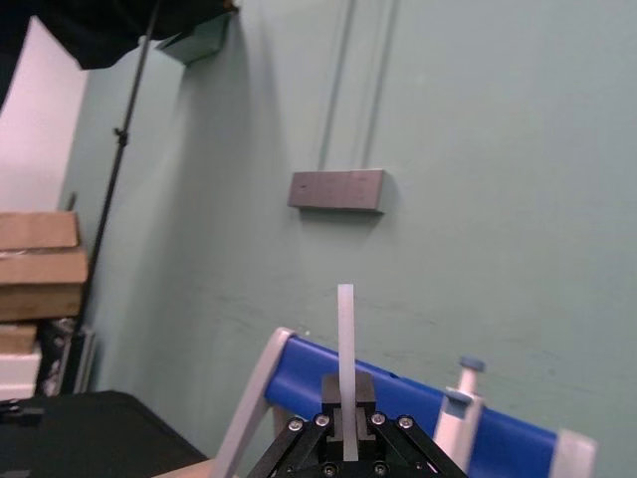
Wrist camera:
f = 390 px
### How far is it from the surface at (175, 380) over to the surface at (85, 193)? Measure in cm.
140 centimeters

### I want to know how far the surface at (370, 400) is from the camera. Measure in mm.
154 millimeters

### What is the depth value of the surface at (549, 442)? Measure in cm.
27 centimeters

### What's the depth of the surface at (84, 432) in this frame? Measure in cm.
65 centimeters

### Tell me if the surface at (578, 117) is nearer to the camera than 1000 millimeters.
yes

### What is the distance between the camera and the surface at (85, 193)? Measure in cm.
212 centimeters

